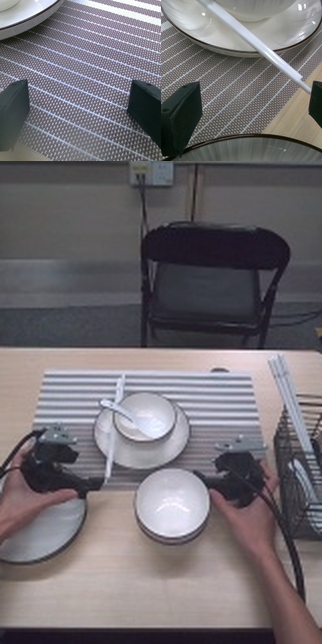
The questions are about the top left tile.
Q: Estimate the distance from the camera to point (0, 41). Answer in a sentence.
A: The camera is 13.1 centimeters from point (0, 41).
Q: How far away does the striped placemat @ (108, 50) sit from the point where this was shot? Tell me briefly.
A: 13.5 centimeters from the camera.
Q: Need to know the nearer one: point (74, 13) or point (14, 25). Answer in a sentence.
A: Point (14, 25) is the nearer one.
